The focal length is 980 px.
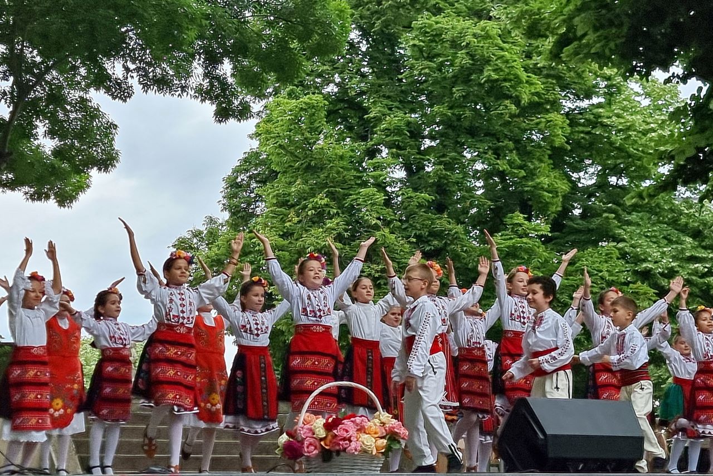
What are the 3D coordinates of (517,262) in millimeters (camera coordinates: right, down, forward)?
(2643, 403, 16188)

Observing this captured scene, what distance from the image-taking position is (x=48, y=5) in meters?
10.3

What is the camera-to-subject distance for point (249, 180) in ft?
66.6

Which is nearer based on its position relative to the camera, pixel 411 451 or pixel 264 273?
pixel 411 451

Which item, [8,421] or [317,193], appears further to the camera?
[317,193]

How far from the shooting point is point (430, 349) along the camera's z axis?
7.19 m

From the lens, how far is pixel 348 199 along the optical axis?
1642cm

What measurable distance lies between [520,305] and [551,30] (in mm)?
3195

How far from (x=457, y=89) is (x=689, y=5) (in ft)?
26.6

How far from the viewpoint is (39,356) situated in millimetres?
7824

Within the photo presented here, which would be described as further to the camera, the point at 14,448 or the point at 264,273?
the point at 264,273

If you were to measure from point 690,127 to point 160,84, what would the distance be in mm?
6224

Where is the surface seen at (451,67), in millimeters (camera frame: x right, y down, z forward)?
(1696, -3054, 17578)

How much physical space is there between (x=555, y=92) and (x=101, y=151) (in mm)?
8442

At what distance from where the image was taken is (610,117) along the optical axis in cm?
1792

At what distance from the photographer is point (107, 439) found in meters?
7.73

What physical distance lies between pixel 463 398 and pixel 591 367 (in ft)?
4.52

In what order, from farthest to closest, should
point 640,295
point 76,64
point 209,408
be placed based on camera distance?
point 640,295, point 76,64, point 209,408

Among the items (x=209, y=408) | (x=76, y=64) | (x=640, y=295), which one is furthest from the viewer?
(x=640, y=295)

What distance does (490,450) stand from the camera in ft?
32.2

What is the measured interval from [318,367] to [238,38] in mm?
5217

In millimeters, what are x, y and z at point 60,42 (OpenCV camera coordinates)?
(-3153, -2088, 10484)

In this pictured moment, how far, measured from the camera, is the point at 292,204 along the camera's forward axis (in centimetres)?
1733
